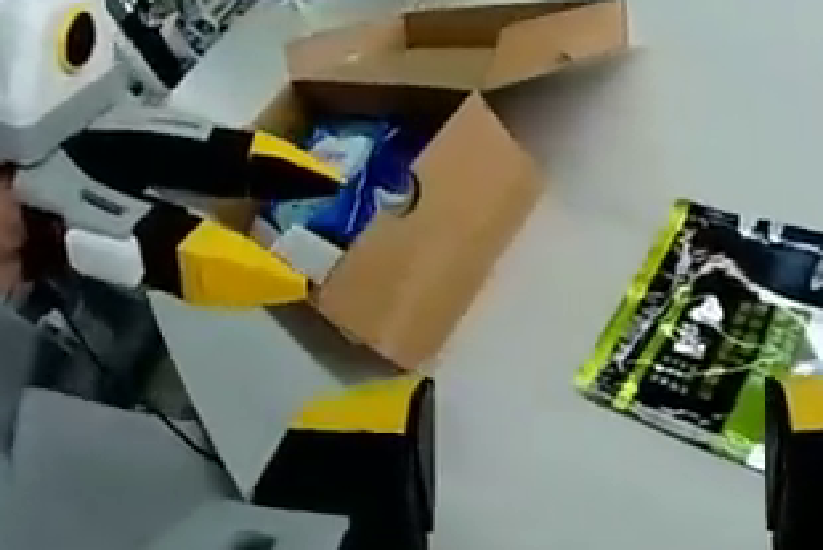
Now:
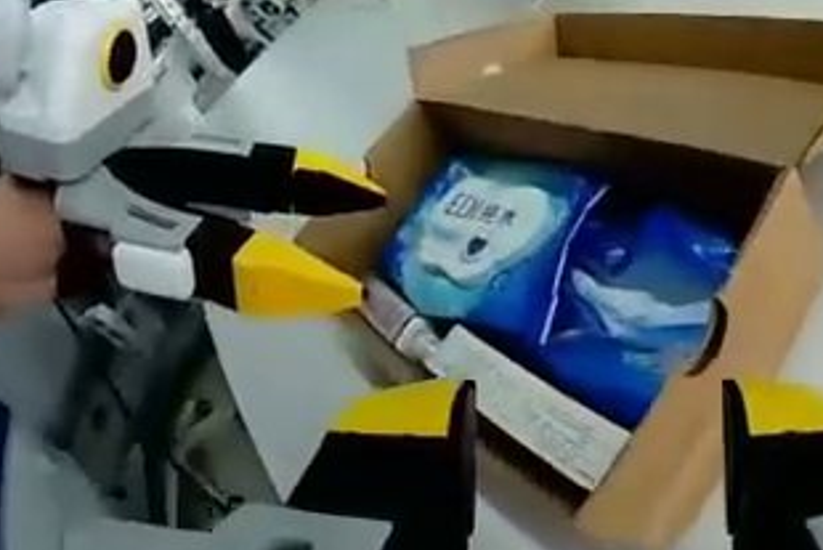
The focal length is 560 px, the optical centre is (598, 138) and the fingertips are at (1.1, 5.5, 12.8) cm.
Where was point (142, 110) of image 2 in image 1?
[101, 95]
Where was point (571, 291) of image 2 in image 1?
[370, 198]
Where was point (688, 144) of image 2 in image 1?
[432, 88]
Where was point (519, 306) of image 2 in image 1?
[336, 211]
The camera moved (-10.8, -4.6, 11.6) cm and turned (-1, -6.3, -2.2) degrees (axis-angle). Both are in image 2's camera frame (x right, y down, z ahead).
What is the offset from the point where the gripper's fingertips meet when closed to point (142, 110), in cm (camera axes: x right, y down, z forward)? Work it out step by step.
Same point in image 1: (101, 95)
Lens distortion: too large to triangulate
Estimated depth ≈ 19.1 cm
Right of the camera ≈ -20.7 cm
Down from the camera ≈ -1.3 cm
From the fingertips = (right, down, depth) − fingertips = (-20.7, -1.3, 19.1) − (1.1, 5.5, 12.8) = (-21.8, -6.8, 6.3) cm
Is that point where the fingertips would close? no
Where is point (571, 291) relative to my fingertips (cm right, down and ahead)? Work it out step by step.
Same point in image 1: (370, 198)
Lens distortion: too large to triangulate
Estimated depth ≈ 27.1 cm
Right of the camera ≈ -1.4 cm
Down from the camera ≈ 7.6 cm
From the fingertips = (right, down, depth) − fingertips = (-1.4, 7.6, 27.1) − (1.1, 5.5, 12.8) = (-2.5, 2.1, 14.3) cm
Is that point where the fingertips would close? no
